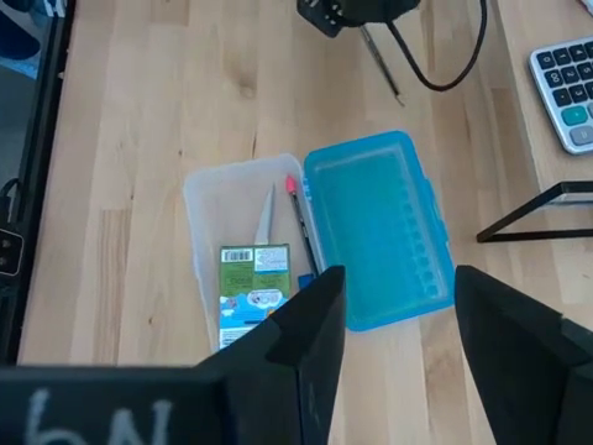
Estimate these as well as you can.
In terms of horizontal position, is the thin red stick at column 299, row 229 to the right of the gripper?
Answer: no
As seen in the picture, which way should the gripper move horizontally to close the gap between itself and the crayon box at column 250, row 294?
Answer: left
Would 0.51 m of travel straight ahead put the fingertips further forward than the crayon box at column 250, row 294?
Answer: yes
